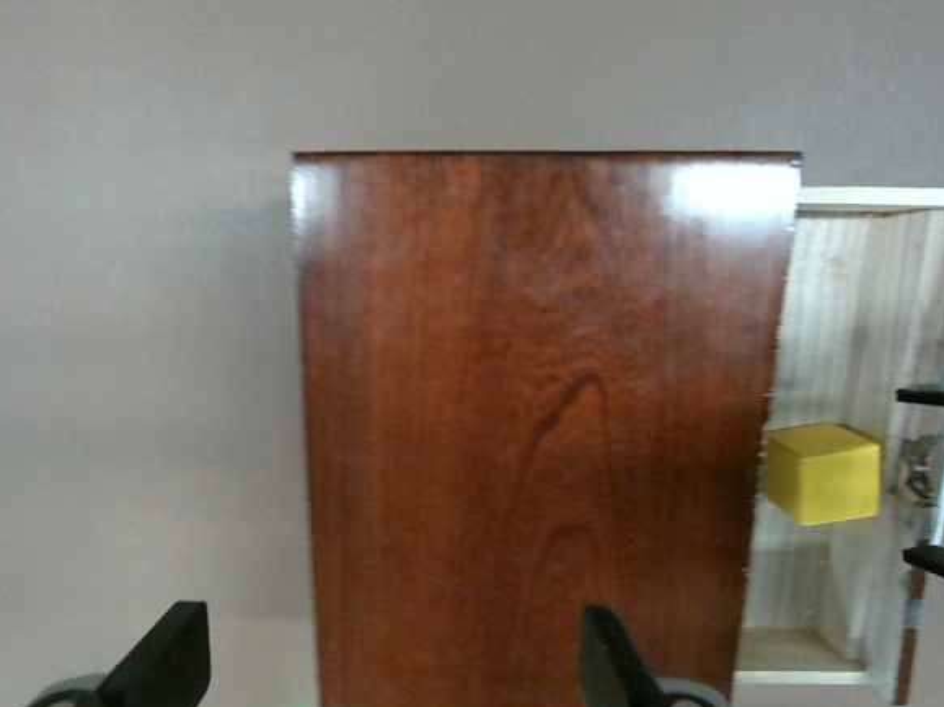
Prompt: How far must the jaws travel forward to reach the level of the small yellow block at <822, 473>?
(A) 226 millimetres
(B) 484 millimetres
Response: (A) 226 millimetres

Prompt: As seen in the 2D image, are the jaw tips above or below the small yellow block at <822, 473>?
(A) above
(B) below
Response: (B) below

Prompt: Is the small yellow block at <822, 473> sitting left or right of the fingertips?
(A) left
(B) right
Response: (B) right

